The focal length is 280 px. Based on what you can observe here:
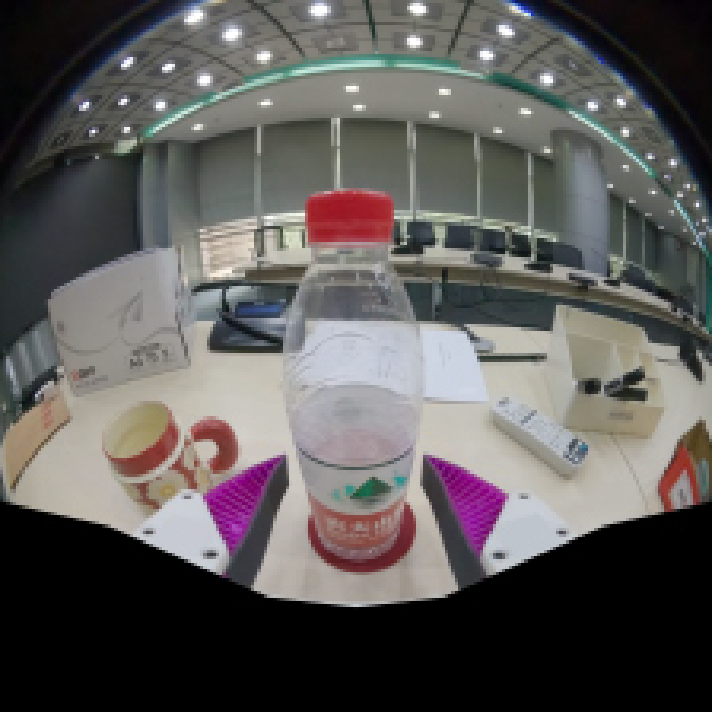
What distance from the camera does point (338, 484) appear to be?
0.376 feet

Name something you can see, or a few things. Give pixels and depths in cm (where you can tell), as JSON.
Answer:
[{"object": "red-patterned cup", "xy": [150, 449], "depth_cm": 15.1}, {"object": "tabletop", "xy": [478, 430], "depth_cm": 29.8}, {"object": "clear plastic water bottle", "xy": [354, 376]}, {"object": "open white box", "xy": [608, 367]}]

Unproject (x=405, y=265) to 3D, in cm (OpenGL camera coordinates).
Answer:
(26.5, 49.7, -148.2)

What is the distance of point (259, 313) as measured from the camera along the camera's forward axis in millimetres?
543

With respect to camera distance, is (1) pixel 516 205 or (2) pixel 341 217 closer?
(2) pixel 341 217

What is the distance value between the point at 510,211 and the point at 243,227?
511.9 cm

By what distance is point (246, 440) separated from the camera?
0.291 m

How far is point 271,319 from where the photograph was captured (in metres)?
0.533

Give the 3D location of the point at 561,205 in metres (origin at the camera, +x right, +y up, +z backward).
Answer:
(3.141, 2.309, -2.882)

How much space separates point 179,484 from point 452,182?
5.499 metres

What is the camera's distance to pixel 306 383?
101 millimetres

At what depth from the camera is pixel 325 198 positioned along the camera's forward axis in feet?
0.269

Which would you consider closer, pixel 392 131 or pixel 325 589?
pixel 325 589

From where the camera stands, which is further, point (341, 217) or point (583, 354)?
point (583, 354)

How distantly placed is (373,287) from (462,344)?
0.421 m

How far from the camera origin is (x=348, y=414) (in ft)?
0.326

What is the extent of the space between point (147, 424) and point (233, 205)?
203.75 inches

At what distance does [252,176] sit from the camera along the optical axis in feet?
12.712
